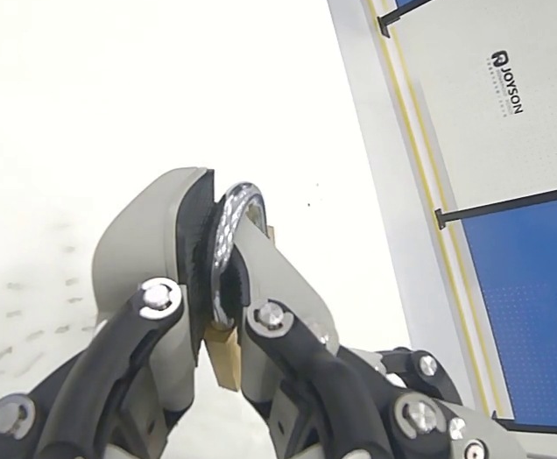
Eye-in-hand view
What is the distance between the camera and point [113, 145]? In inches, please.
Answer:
Roughly 9.8in.
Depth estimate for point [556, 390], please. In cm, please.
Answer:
293.9cm.
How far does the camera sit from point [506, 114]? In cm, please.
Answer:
Around 270.5cm.
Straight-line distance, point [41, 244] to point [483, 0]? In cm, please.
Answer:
~309.8cm
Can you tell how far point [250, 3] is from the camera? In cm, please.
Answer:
Roughly 40.3cm.
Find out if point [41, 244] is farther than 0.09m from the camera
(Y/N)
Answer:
Y.
